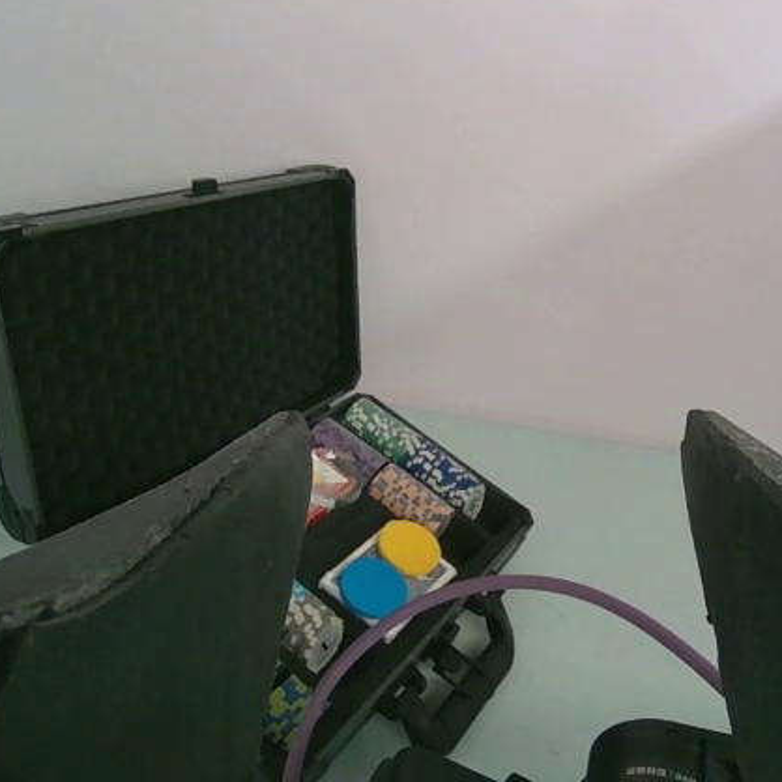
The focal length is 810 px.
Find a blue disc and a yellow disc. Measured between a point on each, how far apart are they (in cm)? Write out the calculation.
Blue disc: at (375, 590), depth: about 57.4 cm
Yellow disc: at (408, 547), depth: about 61.7 cm
Gap in the image plane: about 2.7 cm
Depth gap = 61.7 - 57.4 = 4.3 cm
Distance = sqrt(gap in the image plane^2 + depth gap^2) = sqrt(2.7^2 + 4.3^2) = 5.1 cm
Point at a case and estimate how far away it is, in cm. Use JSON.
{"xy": [154, 309], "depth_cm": 56.2}
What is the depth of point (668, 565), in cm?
82.5
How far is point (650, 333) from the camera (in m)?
0.898
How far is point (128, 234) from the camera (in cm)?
52.5
